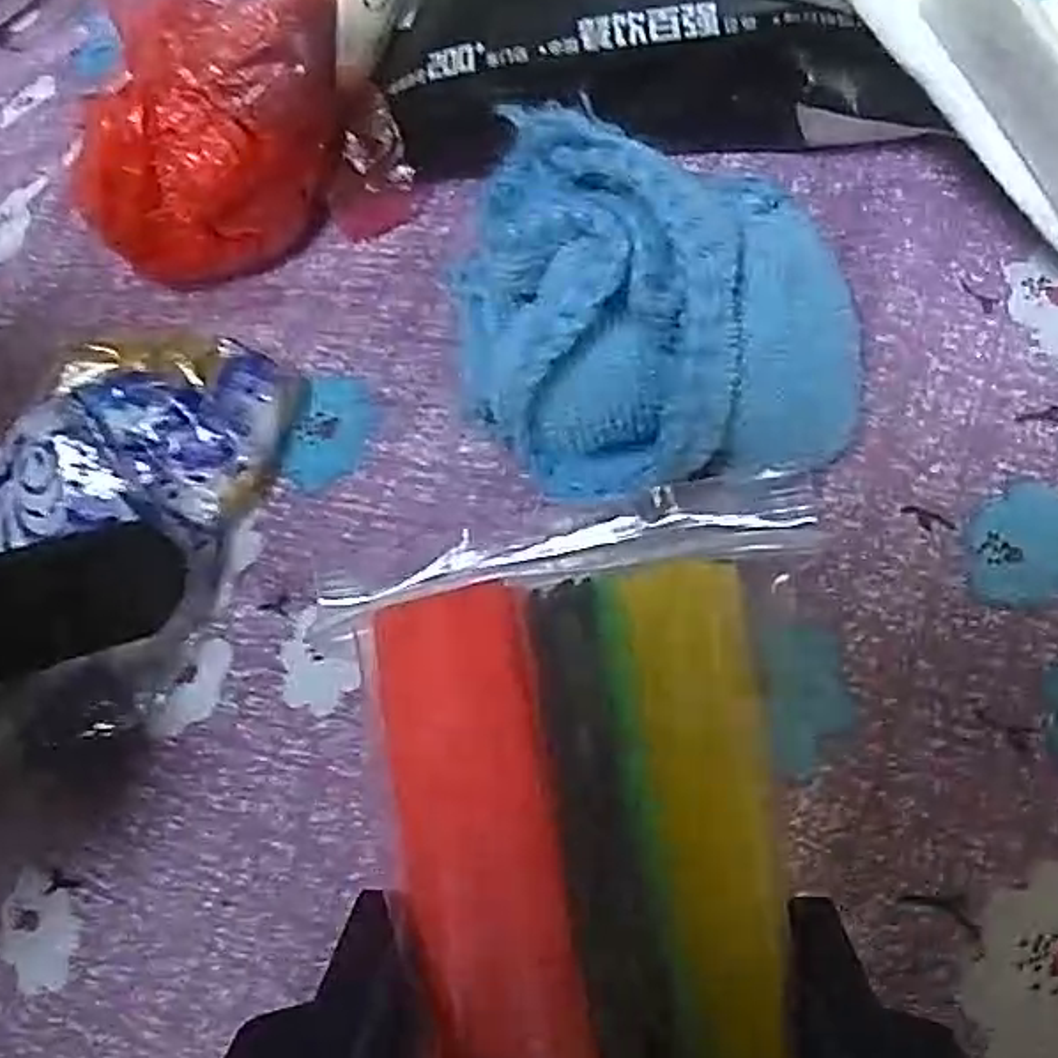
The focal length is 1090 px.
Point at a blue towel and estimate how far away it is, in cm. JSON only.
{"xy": [660, 322], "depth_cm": 13.0}
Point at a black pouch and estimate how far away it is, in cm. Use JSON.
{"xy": [542, 4], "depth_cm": 16.4}
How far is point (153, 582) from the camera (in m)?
0.158
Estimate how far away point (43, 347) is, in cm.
21.9
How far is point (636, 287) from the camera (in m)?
0.129
